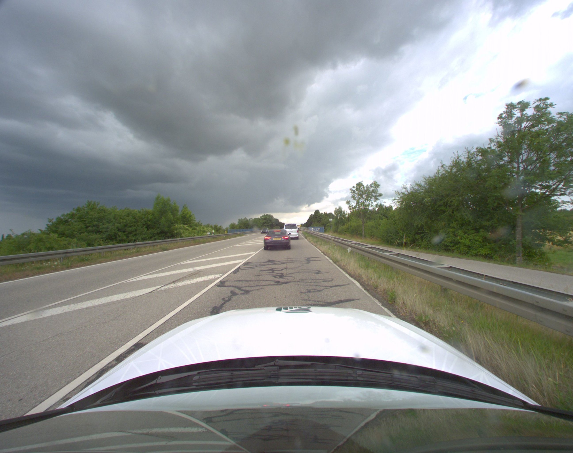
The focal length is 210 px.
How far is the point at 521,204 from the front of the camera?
31.3ft

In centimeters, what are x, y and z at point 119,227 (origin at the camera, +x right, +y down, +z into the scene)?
(-1468, 21, 1843)

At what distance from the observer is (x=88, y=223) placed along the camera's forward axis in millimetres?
18655

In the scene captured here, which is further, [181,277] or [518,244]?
[518,244]

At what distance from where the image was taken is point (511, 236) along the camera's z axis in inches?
344

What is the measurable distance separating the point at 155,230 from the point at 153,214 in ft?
7.18

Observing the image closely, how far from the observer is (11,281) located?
6732 millimetres

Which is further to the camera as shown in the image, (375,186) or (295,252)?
(375,186)

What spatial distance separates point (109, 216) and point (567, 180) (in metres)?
28.4

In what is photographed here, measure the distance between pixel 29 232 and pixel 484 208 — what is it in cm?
2104

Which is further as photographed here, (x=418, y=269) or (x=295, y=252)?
(x=295, y=252)

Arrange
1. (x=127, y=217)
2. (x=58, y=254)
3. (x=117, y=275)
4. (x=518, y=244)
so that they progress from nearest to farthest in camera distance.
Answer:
(x=117, y=275)
(x=518, y=244)
(x=58, y=254)
(x=127, y=217)

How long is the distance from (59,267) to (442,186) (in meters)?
17.5

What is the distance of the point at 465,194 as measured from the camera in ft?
31.3

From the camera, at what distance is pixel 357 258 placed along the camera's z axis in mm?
7835

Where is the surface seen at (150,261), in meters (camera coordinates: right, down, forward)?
(-6.80, 1.75, 10.45)

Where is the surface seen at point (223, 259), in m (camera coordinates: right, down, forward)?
(-3.30, 1.67, 10.60)

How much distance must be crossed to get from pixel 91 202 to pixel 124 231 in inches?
198

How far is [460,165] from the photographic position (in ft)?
34.0

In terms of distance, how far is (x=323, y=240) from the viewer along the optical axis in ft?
60.8

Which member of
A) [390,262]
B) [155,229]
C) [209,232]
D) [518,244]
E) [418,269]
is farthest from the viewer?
[209,232]

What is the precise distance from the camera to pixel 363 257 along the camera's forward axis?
8060 millimetres

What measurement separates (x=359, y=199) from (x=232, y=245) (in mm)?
13487
